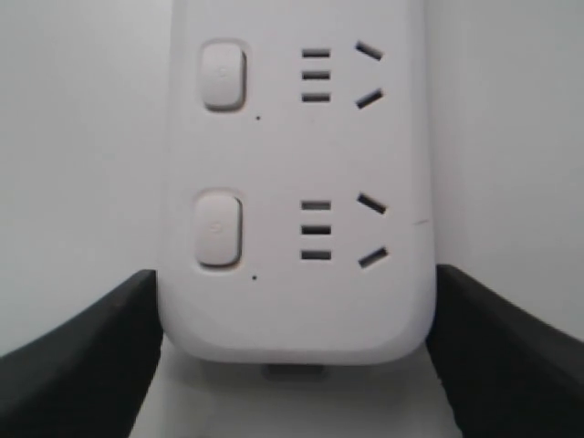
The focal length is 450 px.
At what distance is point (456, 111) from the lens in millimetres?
147

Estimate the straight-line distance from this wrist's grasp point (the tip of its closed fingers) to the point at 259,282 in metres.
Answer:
0.019

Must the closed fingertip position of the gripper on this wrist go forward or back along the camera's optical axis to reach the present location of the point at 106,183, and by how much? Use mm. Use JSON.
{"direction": "forward", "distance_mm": 25}

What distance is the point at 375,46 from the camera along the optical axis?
12.0 cm

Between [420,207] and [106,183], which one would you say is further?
[106,183]

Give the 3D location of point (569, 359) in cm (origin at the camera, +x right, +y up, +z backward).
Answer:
(4.4, -2.5, -7.2)

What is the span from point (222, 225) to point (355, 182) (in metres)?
0.035

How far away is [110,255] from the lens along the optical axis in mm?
141

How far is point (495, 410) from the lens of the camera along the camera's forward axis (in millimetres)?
73

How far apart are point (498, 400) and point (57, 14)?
0.558 ft

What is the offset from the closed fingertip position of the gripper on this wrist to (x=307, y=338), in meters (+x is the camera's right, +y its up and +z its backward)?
(0.002, -0.001, 0.014)

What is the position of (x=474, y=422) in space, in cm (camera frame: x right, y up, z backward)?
(3.3, -4.0, -8.1)

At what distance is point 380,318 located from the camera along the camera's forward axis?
10.6cm

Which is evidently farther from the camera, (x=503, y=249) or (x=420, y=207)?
(x=503, y=249)

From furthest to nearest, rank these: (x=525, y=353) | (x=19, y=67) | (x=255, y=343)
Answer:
(x=19, y=67) → (x=255, y=343) → (x=525, y=353)

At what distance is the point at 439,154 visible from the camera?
0.474ft

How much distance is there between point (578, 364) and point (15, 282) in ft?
0.480

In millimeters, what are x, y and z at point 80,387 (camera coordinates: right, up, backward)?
(-30, -27, -65)

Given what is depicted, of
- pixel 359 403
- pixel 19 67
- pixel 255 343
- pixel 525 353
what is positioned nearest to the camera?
pixel 525 353

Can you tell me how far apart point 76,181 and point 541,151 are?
5.85 inches

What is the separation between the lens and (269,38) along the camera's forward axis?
12.1 centimetres

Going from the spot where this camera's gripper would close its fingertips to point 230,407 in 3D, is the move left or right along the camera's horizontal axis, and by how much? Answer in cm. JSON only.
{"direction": "left", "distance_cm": 1.9}

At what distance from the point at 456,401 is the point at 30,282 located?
124mm

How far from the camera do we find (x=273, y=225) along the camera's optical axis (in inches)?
4.37

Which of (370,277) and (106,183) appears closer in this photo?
(370,277)

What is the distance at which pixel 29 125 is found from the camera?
0.149 m
